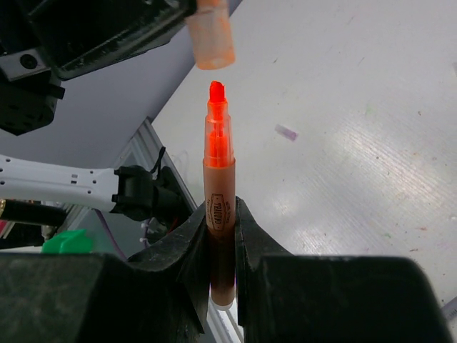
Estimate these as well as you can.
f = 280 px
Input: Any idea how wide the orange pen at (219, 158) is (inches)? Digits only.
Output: 0.4
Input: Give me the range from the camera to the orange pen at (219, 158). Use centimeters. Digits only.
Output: 8.9
